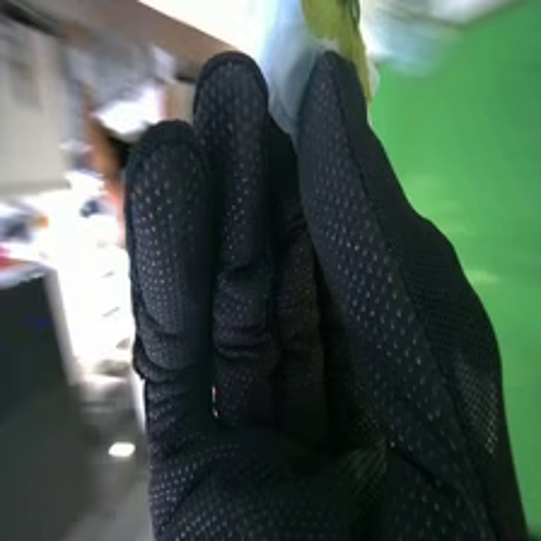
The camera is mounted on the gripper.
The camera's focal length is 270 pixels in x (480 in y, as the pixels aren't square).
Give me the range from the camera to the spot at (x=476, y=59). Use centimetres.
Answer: 93.6 centimetres
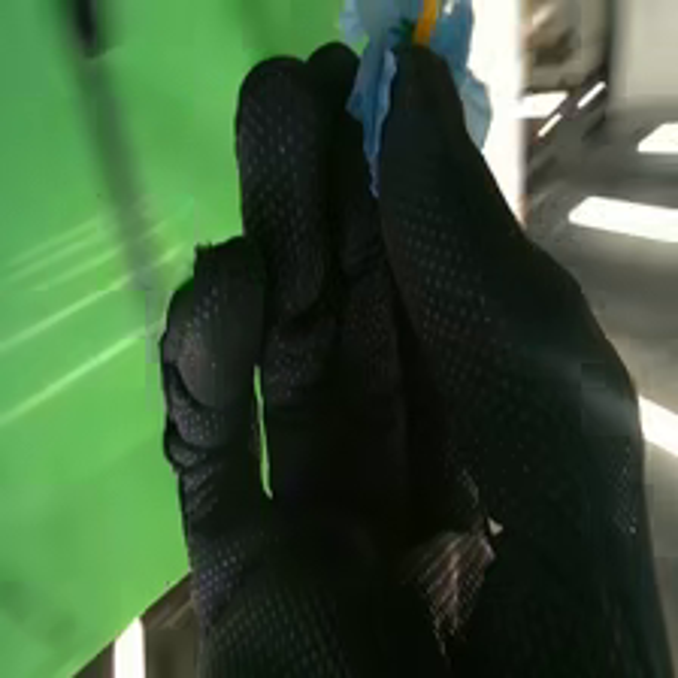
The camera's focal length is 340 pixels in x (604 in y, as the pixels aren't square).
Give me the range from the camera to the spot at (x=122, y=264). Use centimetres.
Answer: 101.1 centimetres
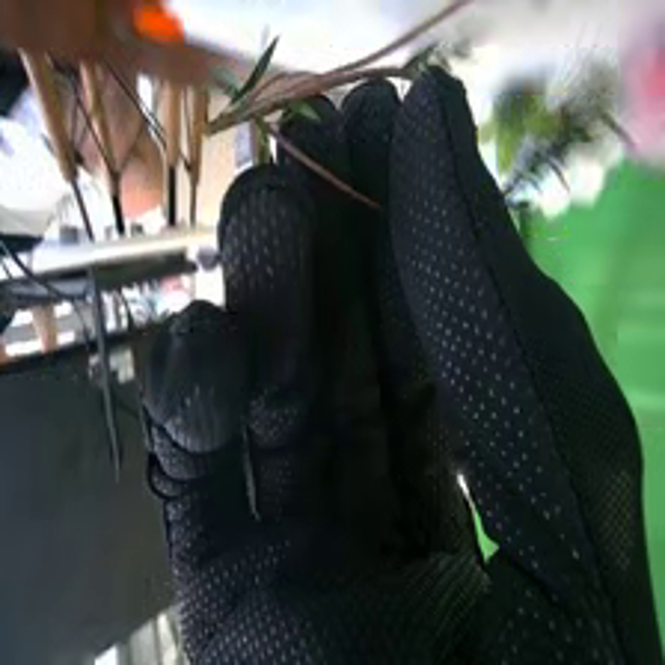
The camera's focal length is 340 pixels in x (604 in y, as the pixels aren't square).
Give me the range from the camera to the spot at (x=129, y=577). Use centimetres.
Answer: 61.0 centimetres
